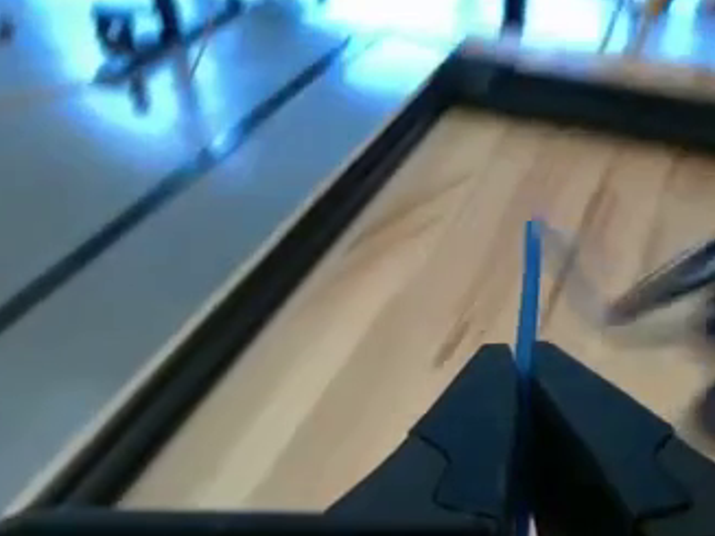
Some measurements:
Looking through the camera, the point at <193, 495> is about 12.8 in away.
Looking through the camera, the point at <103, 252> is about 72.4 in away.
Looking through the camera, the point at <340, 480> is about 12.7 in away.
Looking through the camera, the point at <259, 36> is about 111.8 in away.
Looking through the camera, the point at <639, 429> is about 2.8 in away.
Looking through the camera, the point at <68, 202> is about 79.5 in away.
